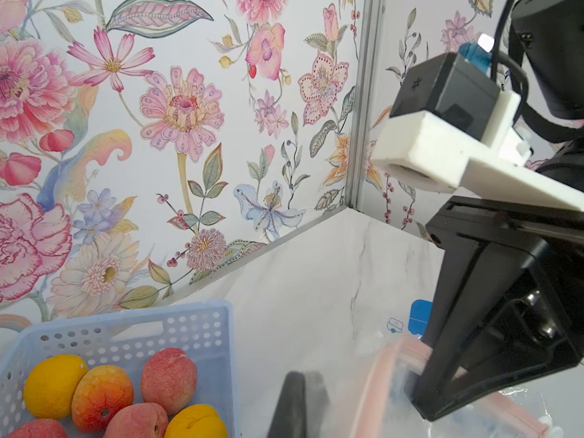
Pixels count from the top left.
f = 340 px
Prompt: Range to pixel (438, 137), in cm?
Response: Around 11.5 cm

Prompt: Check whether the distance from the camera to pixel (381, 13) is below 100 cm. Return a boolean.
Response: True

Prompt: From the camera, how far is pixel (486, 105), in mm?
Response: Around 121 mm

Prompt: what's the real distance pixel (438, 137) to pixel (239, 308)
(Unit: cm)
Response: Around 51.6 cm

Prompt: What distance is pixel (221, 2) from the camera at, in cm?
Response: Around 54.3 cm

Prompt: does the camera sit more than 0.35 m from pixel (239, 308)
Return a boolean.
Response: True

